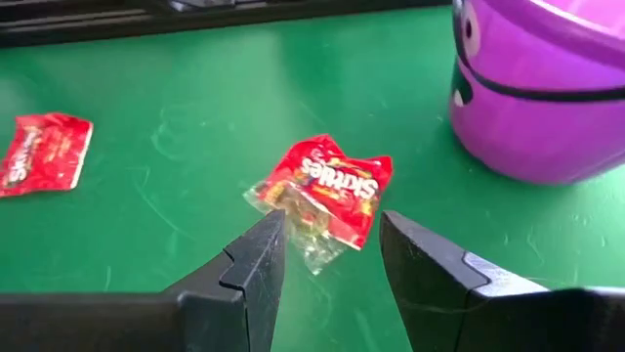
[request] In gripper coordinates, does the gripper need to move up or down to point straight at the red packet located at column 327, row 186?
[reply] down
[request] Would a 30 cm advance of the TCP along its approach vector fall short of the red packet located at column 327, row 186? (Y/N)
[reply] N
